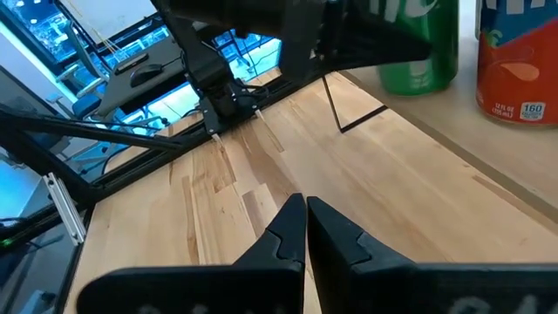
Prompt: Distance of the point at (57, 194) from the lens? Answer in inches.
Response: The depth is 21.7 inches.

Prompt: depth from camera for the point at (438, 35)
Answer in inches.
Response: It's roughly 7.8 inches from the lens.

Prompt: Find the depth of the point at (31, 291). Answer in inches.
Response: Close to 71.6 inches.

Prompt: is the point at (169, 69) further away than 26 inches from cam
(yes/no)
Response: yes

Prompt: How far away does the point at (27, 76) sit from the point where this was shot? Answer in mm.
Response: I'd estimate 2521 millimeters.

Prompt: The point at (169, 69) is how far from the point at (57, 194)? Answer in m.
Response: I'd say 0.535 meters.

